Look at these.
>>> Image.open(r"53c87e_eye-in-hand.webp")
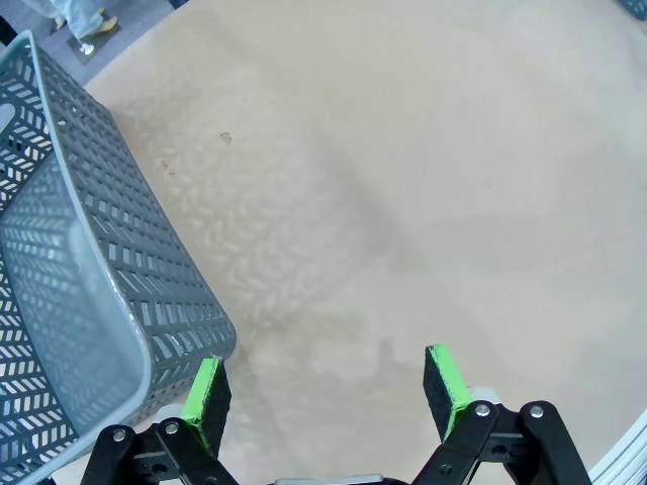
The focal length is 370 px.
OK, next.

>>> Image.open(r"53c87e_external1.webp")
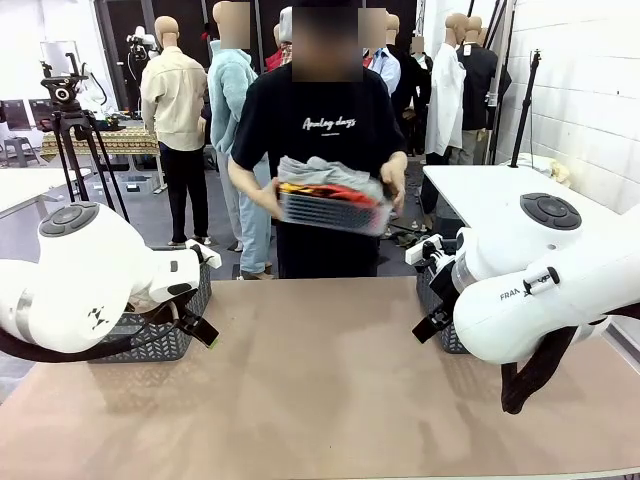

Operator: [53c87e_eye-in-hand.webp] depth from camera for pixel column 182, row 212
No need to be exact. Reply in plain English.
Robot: 275 mm or so.
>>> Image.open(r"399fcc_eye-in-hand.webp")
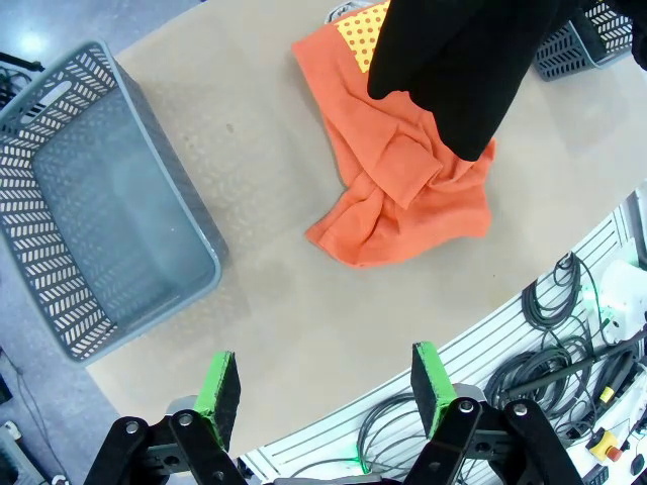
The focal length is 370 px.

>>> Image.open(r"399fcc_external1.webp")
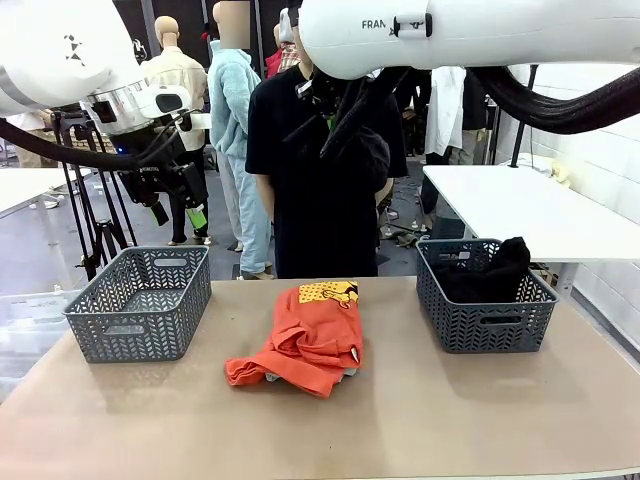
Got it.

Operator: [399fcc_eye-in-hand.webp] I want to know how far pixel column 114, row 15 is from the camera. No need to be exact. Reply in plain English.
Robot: Its depth is about 1143 mm.
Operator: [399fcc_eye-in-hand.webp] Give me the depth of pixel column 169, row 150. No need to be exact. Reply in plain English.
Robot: Estimated at 397 mm.
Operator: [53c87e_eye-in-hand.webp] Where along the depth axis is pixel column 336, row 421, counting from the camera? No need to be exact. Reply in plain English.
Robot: 235 mm or so.
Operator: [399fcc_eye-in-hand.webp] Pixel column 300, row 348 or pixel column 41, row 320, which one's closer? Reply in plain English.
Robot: pixel column 41, row 320
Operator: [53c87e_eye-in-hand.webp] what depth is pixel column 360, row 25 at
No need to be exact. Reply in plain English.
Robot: That's 283 mm.
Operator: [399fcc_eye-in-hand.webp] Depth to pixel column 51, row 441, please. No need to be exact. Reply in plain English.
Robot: Approximately 1294 mm.
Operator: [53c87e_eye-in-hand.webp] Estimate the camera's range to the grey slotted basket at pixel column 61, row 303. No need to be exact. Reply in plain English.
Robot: Looks like 274 mm.
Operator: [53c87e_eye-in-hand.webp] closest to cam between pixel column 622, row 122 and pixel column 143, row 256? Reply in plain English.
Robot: The nearer one is pixel column 143, row 256.
